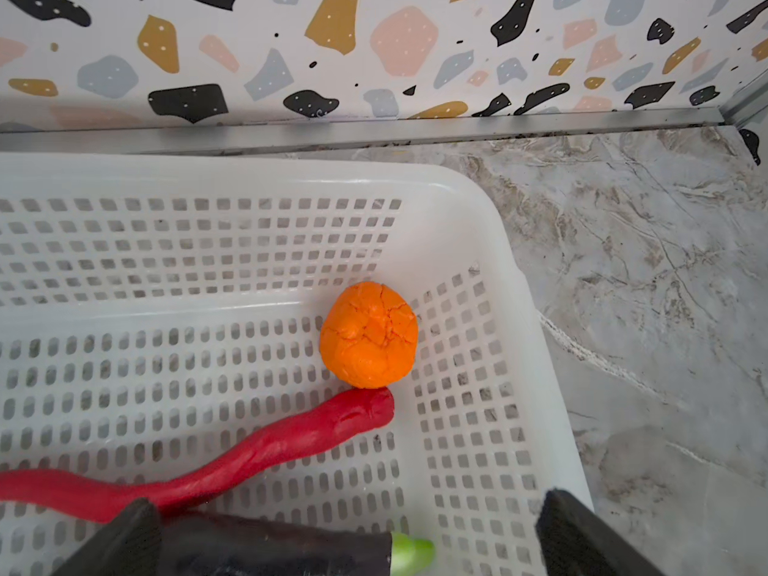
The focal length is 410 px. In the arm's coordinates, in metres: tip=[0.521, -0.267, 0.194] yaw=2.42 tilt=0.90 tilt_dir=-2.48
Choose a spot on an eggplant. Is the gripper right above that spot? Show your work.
Eggplant: pixel (269, 565)
Spot straight below the gripper: (277, 497)
Error right in the picture: about -0.007 m
Error up in the picture: about -0.027 m
Picture right, in the arm's axes = (cos(yaw), sin(yaw)) = (cos(2.42), sin(2.42)) = (-0.751, 0.661)
Picture up, in the arm's axes = (-sin(yaw), cos(yaw)) = (-0.661, -0.751)
Move = error right * picture right + error up * picture up = -0.007 * (-0.751, 0.661) + (-0.027) * (-0.661, -0.751) = (0.023, 0.016) m
Target = tip + move = (0.521, -0.267) + (0.023, 0.016) = (0.544, -0.251) m
Distance to move = sqrt(0.023^2 + 0.016^2) = 0.028 m
Lined up (within 0.02 m)? 0.028 >= 0.02, so no
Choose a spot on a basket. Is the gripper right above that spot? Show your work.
Basket: pixel (498, 231)
Spot straight below the gripper: (277, 497)
Error right in the picture: about 0.100 m
Error up in the picture: about 0.123 m
Picture right, in the arm's axes = (cos(yaw), sin(yaw)) = (cos(2.42), sin(2.42)) = (-0.751, 0.661)
Picture up, in the arm's axes = (-sin(yaw), cos(yaw)) = (-0.661, -0.751)
Move = error right * picture right + error up * picture up = 0.100 * (-0.751, 0.661) + 0.123 * (-0.661, -0.751) = (-0.156, -0.026) m
Target = tip + move = (0.521, -0.267) + (-0.156, -0.026) = (0.365, -0.293) m
Distance to move = sqrt((-0.156)^2 + (-0.026)^2) = 0.158 m
Lined up (within 0.02 m)? 0.158 >= 0.02, so no
